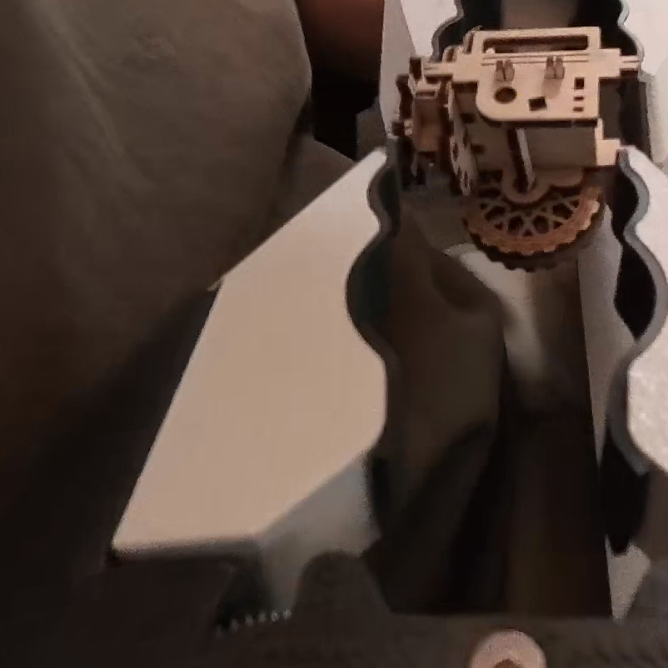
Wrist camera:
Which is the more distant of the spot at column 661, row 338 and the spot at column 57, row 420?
That would be the spot at column 57, row 420.
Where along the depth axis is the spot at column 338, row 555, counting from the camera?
I'd say 0.067 metres.
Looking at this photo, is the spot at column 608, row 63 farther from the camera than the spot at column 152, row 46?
nope
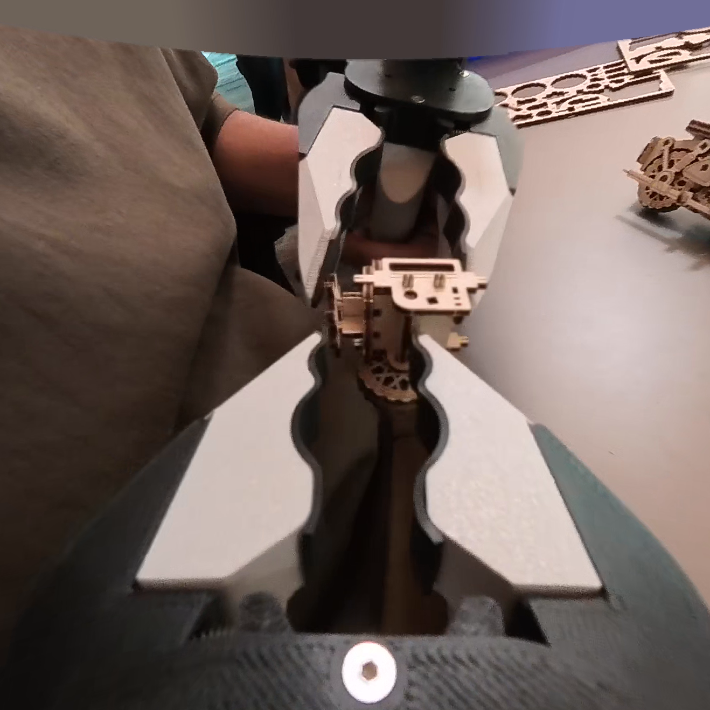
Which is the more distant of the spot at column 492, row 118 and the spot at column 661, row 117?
That would be the spot at column 661, row 117.
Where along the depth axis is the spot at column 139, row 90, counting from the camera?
I'd say 0.200 metres.
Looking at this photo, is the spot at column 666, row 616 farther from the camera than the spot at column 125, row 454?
nope
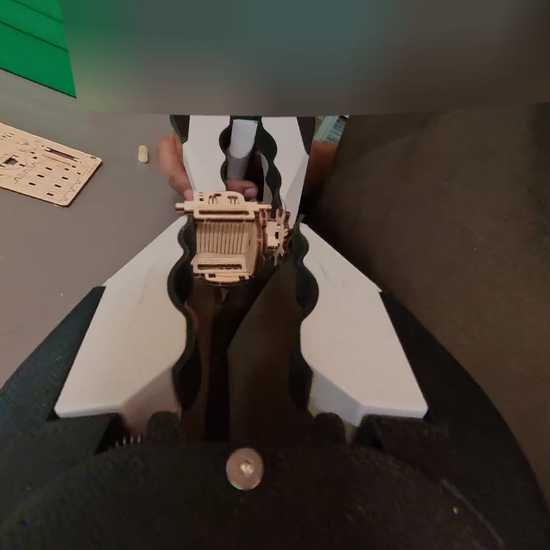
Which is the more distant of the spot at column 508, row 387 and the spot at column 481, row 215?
That would be the spot at column 481, row 215.
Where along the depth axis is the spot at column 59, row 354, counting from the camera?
I'd say 0.071 metres.
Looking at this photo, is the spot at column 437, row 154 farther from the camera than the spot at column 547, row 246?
yep
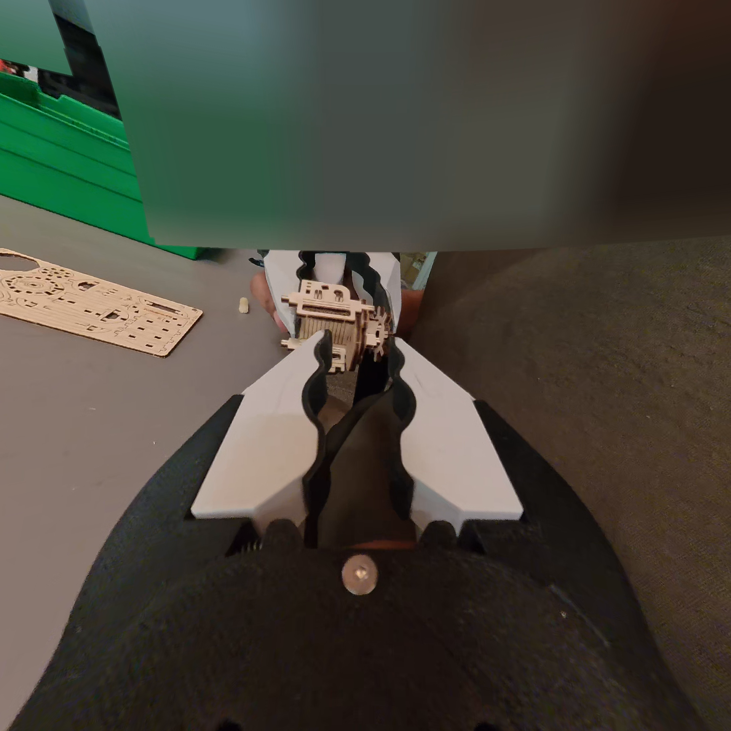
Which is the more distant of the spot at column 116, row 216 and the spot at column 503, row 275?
That would be the spot at column 116, row 216.
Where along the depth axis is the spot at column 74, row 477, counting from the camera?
I'd say 0.154 metres.
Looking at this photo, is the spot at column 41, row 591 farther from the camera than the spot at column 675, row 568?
yep
